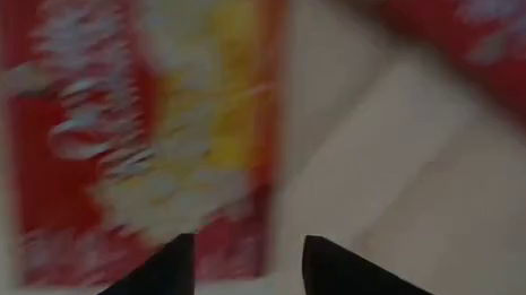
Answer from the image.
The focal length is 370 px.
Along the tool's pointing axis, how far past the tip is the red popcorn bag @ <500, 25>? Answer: Looks like 0.067 metres.
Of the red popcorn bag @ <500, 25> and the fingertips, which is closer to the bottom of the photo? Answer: The fingertips are closer to the bottom edge than the red popcorn bag @ <500, 25>.
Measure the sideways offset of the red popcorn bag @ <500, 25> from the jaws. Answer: Something like 0.105 metres to the right.
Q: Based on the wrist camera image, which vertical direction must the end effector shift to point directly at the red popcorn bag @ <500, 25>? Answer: Up, toward the red popcorn bag @ <500, 25>.
